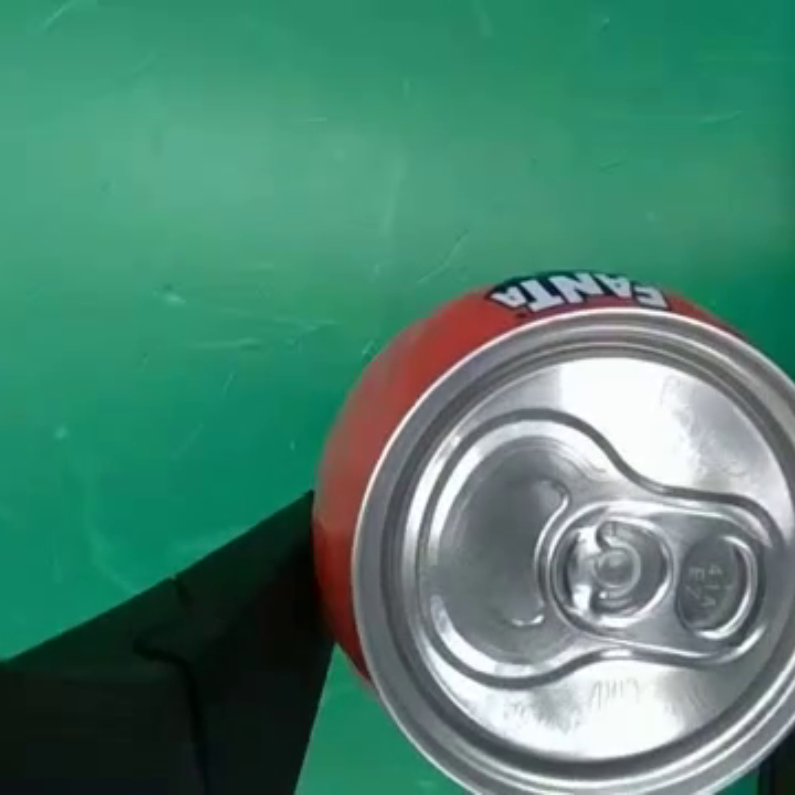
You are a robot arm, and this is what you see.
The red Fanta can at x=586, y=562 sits 0.033 m from the gripper's fingertips.
